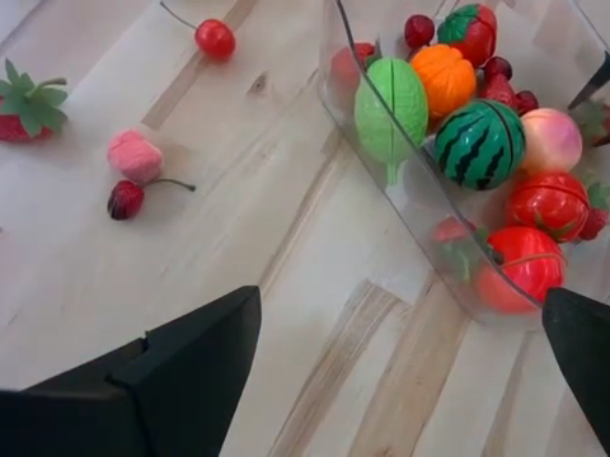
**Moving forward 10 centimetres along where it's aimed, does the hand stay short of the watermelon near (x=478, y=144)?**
yes

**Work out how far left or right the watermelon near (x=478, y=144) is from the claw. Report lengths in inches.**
right 2.4 inches

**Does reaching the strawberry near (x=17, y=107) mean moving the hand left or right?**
left

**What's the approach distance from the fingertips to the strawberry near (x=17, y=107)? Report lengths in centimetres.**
roughly 13.8 centimetres

